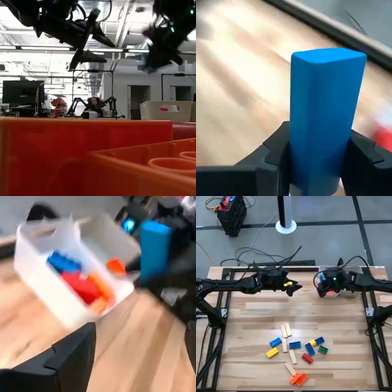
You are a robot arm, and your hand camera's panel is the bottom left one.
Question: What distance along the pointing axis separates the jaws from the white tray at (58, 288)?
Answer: 180 millimetres

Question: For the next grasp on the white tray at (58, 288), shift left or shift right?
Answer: left

